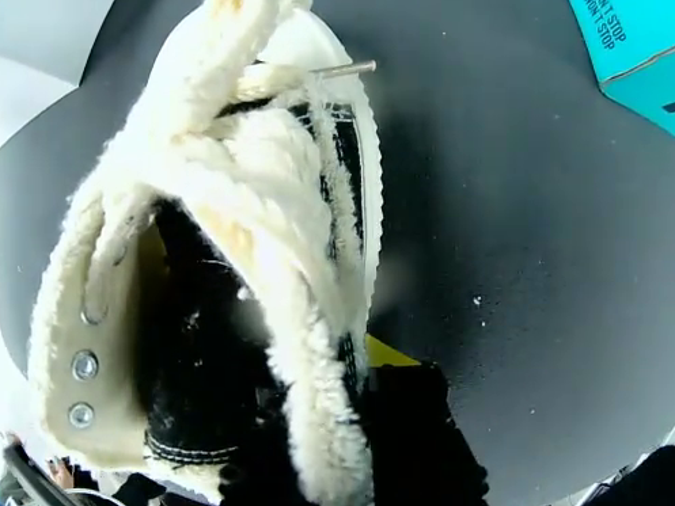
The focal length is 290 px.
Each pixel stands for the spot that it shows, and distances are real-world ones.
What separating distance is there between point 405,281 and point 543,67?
14.5cm

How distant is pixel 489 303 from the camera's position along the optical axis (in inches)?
4.80

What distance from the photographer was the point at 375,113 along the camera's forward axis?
0.118 metres

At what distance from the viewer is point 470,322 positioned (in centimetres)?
12.4

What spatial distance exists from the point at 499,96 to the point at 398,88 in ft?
0.170

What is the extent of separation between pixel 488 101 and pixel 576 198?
71 millimetres

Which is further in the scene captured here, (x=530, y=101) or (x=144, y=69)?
(x=144, y=69)

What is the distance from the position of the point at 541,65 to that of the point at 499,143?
64mm

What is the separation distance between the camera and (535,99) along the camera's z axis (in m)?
0.107

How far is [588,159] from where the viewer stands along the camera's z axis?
0.106 metres

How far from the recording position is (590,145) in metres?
0.105

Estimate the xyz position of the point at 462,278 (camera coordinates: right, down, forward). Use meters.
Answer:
(0.057, 0.012, 0.122)

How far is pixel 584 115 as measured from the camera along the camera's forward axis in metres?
0.103

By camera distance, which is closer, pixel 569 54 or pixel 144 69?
pixel 569 54

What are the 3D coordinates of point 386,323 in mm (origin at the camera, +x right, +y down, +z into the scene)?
(22, 33, 128)

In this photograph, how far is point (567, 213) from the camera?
112 mm
